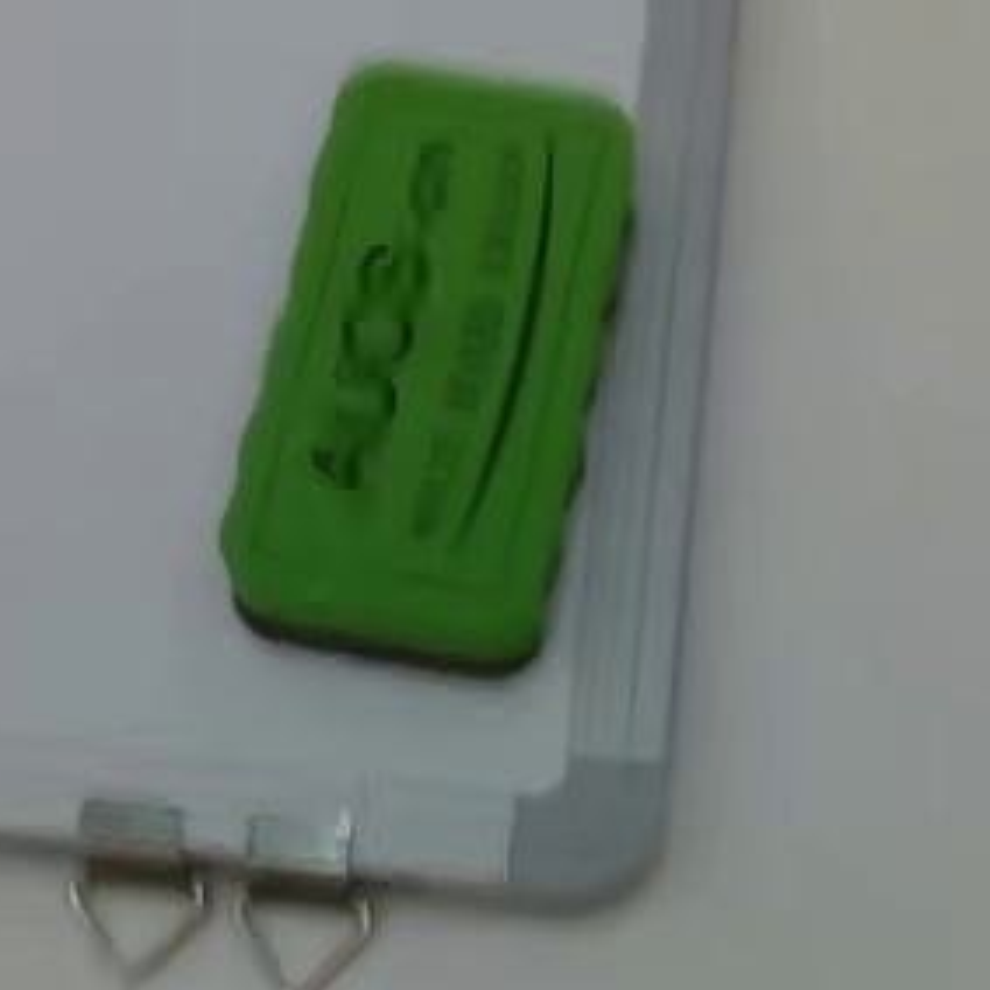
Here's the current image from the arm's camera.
Prompt: What's the minimum gripper opening that fits around the eraser at pixel (428, 365)? Report lengths in m. A rough figure will do.
Response: 0.06 meters

